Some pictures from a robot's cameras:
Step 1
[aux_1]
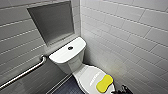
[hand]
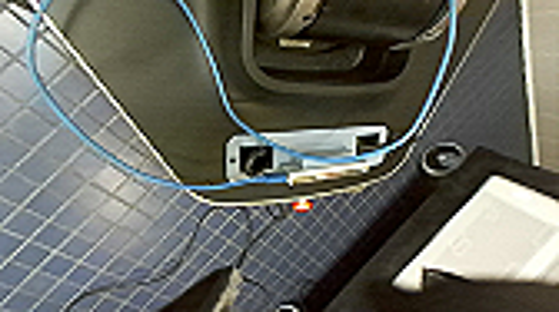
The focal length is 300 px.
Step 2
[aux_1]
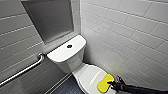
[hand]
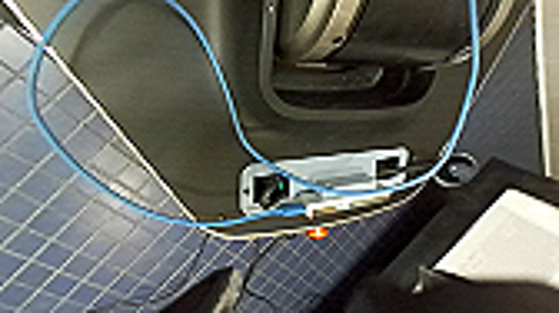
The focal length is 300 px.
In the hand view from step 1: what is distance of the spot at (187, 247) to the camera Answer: 744 millimeters or so.
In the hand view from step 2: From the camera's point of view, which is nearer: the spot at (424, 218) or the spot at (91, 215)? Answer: I'd say the spot at (91, 215).
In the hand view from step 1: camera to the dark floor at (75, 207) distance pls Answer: That's 589 millimeters.
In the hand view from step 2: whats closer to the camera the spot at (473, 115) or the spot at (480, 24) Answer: The spot at (480, 24) is nearer the lens.
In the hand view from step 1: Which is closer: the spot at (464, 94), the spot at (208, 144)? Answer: The spot at (208, 144) is closer.
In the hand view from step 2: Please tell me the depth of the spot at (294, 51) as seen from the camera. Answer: 222 millimeters.
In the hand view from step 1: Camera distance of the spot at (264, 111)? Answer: 310 millimeters.
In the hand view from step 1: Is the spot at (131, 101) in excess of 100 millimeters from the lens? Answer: Yes.
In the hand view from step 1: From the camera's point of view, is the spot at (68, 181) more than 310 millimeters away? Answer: Yes.
